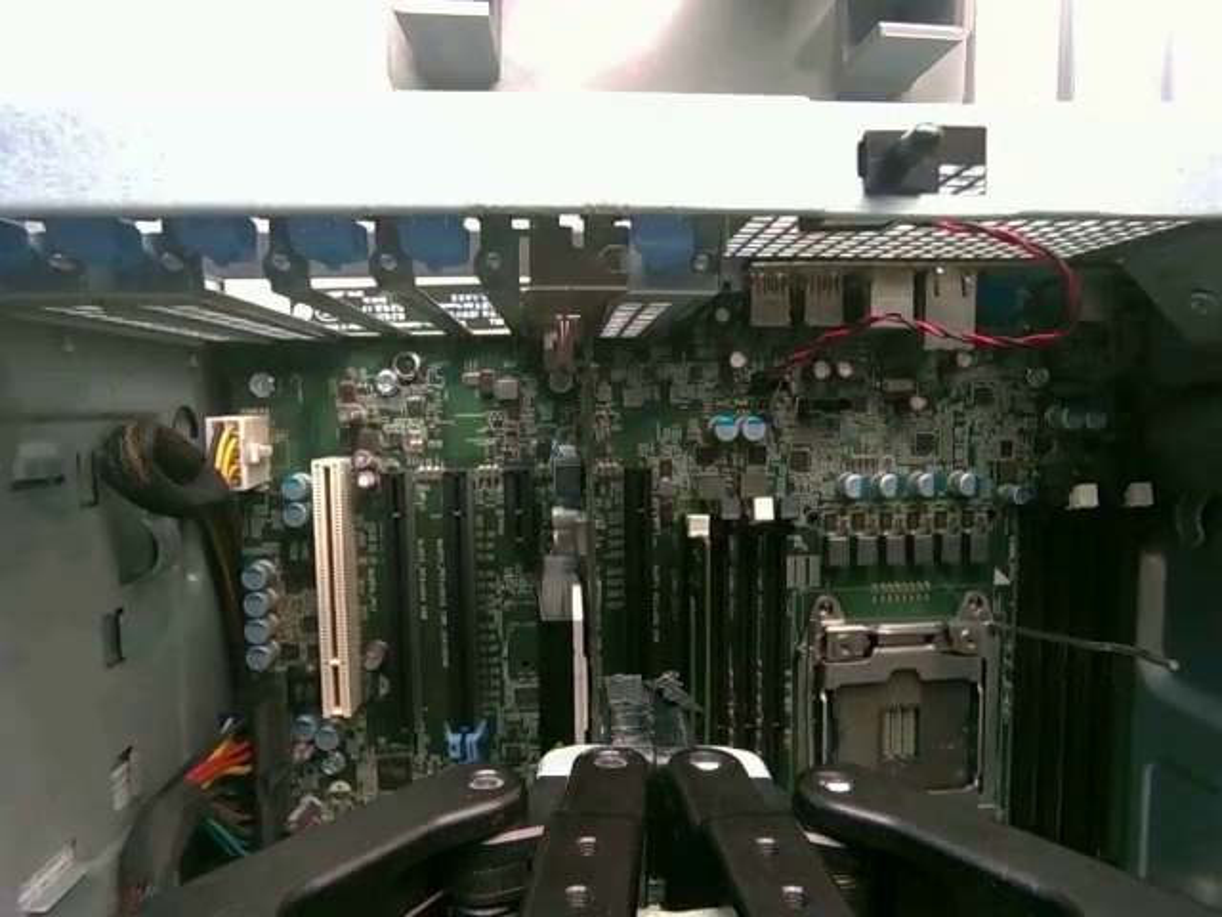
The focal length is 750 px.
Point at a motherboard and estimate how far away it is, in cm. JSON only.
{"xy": [499, 539], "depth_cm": 26.1}
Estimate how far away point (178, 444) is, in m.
0.213
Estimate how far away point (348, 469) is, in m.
0.250
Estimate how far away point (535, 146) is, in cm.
10.6
